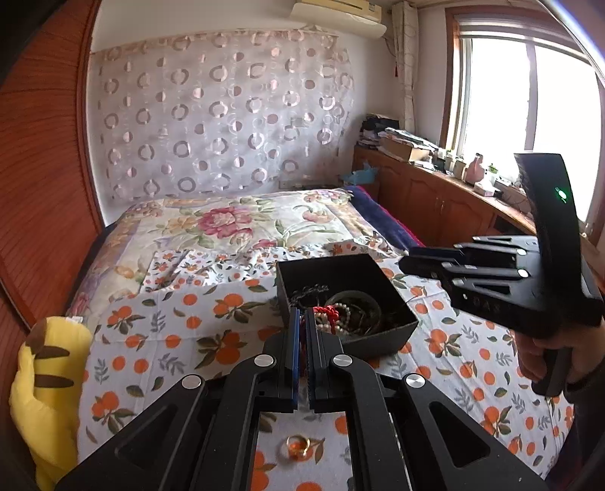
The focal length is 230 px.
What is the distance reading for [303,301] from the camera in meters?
0.292

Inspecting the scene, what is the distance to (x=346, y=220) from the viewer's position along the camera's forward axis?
1125mm

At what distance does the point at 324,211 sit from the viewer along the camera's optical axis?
120.1 centimetres

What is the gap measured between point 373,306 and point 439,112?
2.063m

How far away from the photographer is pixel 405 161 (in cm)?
154.1

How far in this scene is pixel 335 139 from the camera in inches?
77.34

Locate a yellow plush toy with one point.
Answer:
(45, 377)

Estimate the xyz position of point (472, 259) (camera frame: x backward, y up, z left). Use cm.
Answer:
(-16.4, -0.2, -14.8)

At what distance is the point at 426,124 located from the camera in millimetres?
1620

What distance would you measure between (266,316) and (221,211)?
97.0 centimetres

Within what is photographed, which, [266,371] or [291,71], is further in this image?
[291,71]

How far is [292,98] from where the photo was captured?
64.37 inches

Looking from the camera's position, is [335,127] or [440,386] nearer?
[440,386]

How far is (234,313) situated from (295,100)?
196.4cm

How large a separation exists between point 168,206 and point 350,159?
1.719 m

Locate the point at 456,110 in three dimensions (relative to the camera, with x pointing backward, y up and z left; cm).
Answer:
(-134.2, 123.0, -129.3)

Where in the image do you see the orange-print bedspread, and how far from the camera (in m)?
[159,339], 0.232 m

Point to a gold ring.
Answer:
(299, 445)

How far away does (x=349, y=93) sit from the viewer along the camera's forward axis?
5.661 feet

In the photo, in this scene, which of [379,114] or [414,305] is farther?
[379,114]
